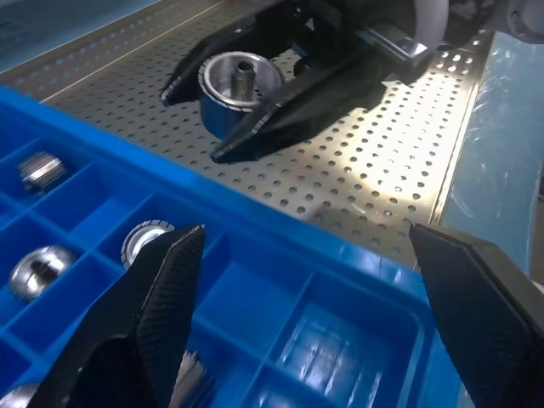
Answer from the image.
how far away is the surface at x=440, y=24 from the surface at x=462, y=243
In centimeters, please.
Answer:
11.1 cm
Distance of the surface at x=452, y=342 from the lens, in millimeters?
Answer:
79 mm
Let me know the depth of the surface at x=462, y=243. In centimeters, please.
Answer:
7.8 cm
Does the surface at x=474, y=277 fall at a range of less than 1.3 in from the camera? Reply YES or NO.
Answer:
NO
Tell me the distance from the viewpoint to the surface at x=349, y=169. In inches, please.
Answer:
11.3 in
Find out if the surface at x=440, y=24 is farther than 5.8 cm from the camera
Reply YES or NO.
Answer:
YES
